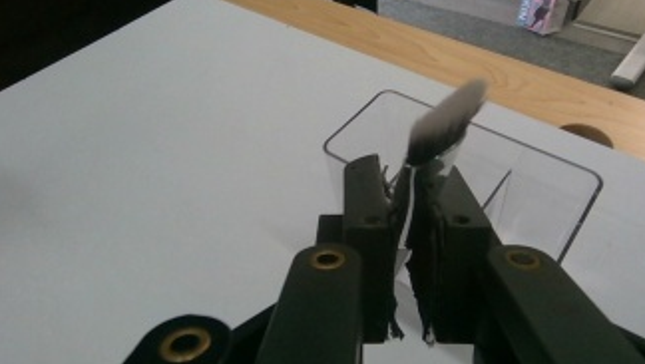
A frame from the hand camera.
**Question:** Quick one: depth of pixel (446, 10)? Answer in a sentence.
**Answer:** Looking through the camera, pixel (446, 10) is about 1697 mm away.

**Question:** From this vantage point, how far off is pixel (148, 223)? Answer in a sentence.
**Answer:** The camera depth at pixel (148, 223) is 354 mm.

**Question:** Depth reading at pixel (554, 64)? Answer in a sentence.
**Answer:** In this image, the depth of pixel (554, 64) is roughly 1401 mm.

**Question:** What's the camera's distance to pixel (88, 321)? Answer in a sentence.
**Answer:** The depth of pixel (88, 321) is 307 mm.

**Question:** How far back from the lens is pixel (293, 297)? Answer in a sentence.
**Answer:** Seen from the camera, pixel (293, 297) lies at a depth of 65 mm.

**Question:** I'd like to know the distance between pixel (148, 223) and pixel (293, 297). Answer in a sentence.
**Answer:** Between pixel (148, 223) and pixel (293, 297), the distance is 318 mm.

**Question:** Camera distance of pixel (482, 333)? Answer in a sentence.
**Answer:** Pixel (482, 333) has a depth from the camera of 74 mm.

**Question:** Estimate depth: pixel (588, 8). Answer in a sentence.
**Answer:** The range from the camera to pixel (588, 8) is 1544 mm.

